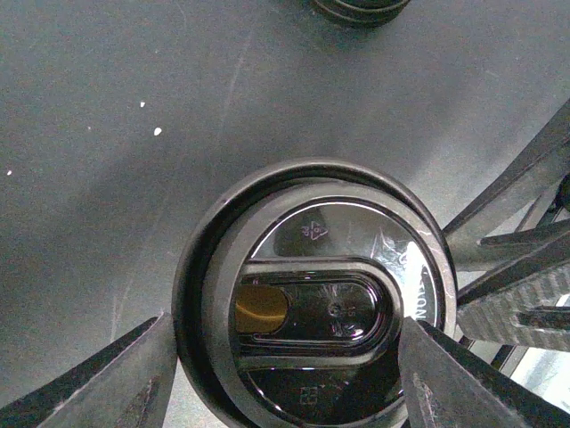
So how far away from us is the spot at pixel (x=272, y=122) in this picture? I need it in m.

0.213

What is the depth value of the spot at pixel (x=340, y=13)? I need it in m.

0.213

How distant is the spot at pixel (x=22, y=328) from the spot at pixel (x=64, y=23)? I need it in m.

0.168

how far away is the spot at pixel (x=162, y=227) from the camera in this shot
I need it in m.

0.200

Which of the spot at pixel (x=530, y=135) or the spot at pixel (x=64, y=23) is the shorter distance from the camera?

spot at pixel (x=64, y=23)

Quick one: depth of the spot at pixel (x=22, y=328)? I need it in m.

0.185

